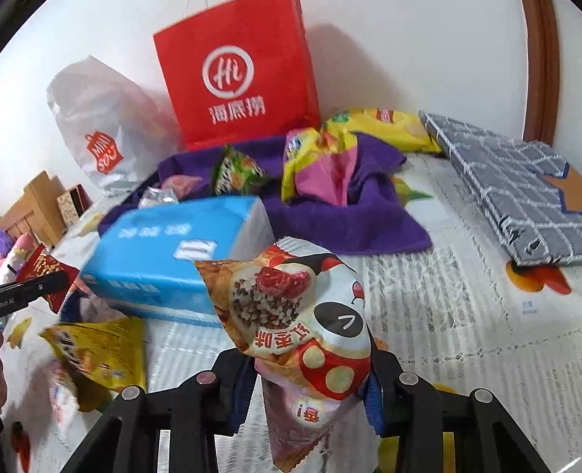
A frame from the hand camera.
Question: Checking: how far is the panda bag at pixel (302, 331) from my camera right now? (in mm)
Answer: 79

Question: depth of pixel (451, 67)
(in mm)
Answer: 336

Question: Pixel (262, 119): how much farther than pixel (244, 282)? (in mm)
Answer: 280

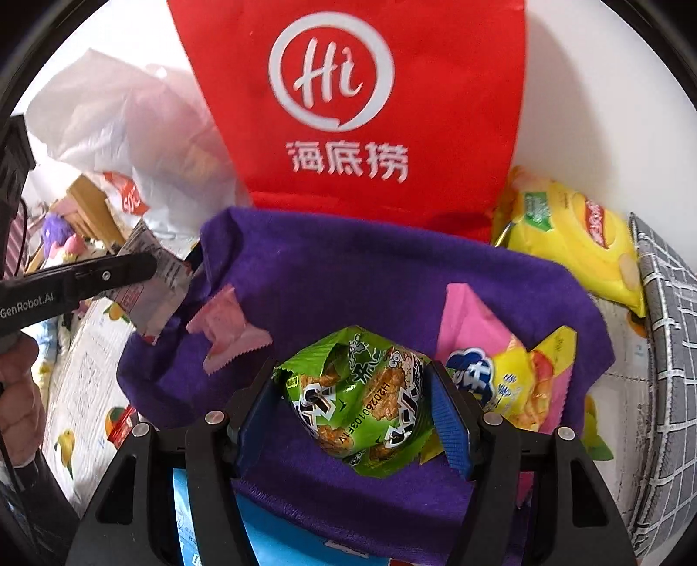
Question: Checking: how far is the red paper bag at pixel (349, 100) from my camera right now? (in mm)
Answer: 131

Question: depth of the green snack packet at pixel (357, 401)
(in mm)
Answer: 88

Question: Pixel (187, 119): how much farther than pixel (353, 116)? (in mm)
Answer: 55

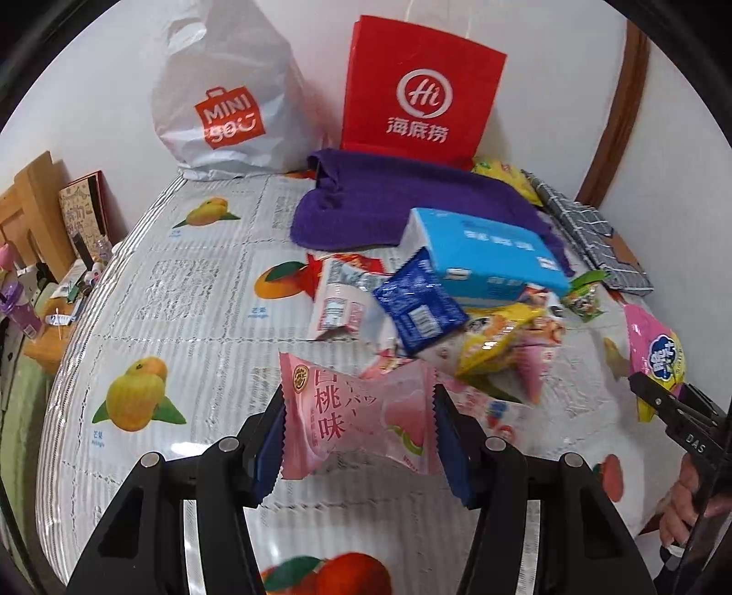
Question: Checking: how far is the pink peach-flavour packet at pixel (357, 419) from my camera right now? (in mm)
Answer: 98

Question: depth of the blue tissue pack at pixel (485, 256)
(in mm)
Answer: 211

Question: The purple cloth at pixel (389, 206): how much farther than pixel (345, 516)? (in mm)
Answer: 212

